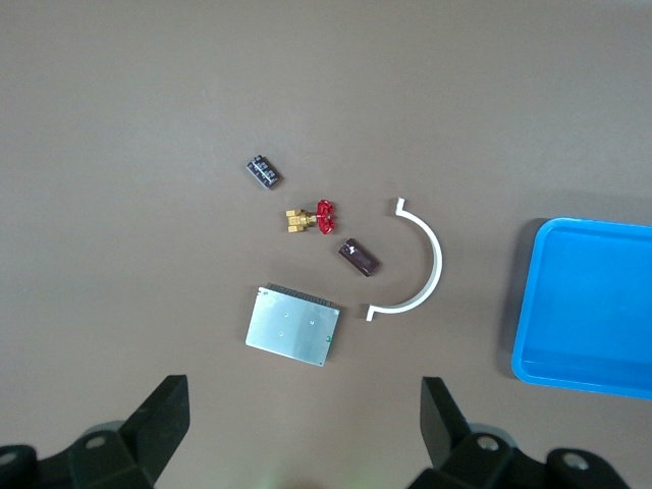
(1) How far is point [389, 176] from me, looking through this camera? Give it in cm. Return JSON.
Solution: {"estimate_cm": 61.1}
(2) distance from camera to point [317, 167]? Give it in cm. Return JSON.
Solution: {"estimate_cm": 61.6}
(3) How far from the camera would you say point [470, 392] is? Give it in cm. Return JSON.
Solution: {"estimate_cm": 65.5}
(4) Distance from camera: which is greater, point [444, 399] or point [309, 460]? Return JSON.
Solution: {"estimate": "point [309, 460]"}
